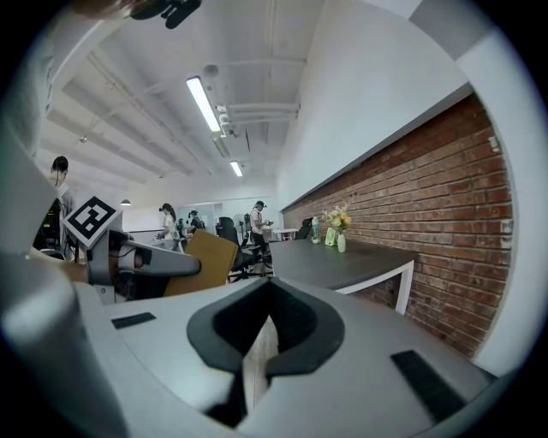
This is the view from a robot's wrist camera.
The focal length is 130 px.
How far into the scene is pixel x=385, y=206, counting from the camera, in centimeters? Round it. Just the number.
75
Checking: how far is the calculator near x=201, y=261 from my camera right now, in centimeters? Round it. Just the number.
18
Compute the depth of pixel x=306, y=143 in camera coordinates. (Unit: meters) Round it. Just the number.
1.81
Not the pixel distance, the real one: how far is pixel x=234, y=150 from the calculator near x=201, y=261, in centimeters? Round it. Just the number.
363
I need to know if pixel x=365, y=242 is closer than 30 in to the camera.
no
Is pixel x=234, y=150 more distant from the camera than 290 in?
no
